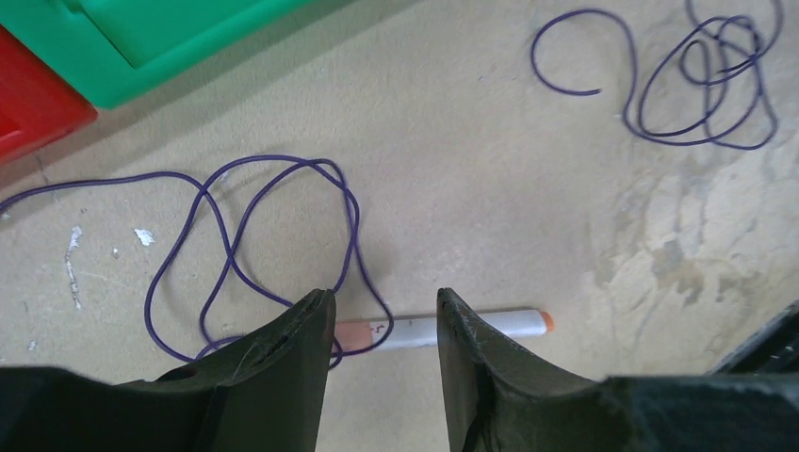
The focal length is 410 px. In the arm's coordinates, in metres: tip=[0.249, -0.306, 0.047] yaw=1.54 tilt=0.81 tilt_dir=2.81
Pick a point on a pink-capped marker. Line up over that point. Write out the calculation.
Pink-capped marker: at (523, 322)
Going straight down, the gripper lands at: (365, 281)
Gap right in the image ≈ 0.076 m
Gap up in the image ≈ -0.023 m
Image right, in the arm's axes = (cos(yaw), sin(yaw)) = (cos(1.54), sin(1.54)) = (0.031, 1.000)
Image up, in the arm's axes = (-sin(yaw), cos(yaw)) = (-1.000, 0.031)
Move = gap right × image right + gap up × image up = 0.076 × (0.031, 1.000) + (-0.023) × (-1.000, 0.031) = (0.025, 0.075) m
New position = tip + move = (0.249, -0.306) + (0.025, 0.075) = (0.274, -0.231) m
Distance to move = √(0.025² + 0.075²) = 0.079 m
Lined up already (within 0.02 m)? 0.079 ≥ 0.02, so no
